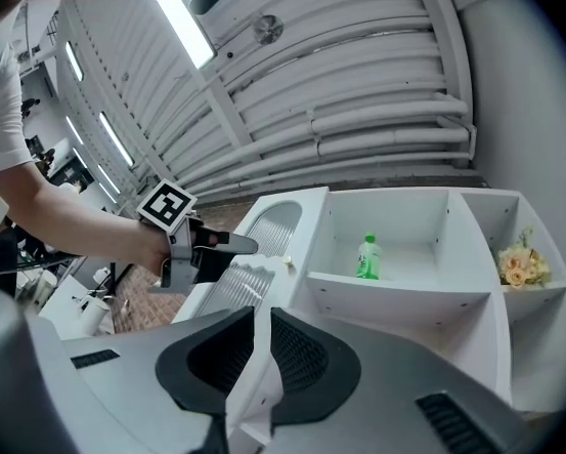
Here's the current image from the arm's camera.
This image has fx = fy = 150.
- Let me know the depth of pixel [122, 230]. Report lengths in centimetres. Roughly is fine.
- 14 cm
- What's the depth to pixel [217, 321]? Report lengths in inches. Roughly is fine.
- 3 in
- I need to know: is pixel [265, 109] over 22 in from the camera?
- yes
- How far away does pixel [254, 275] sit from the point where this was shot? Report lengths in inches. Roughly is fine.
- 14 in
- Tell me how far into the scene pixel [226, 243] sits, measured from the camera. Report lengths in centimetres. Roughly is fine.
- 22 cm
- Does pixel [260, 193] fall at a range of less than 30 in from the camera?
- no
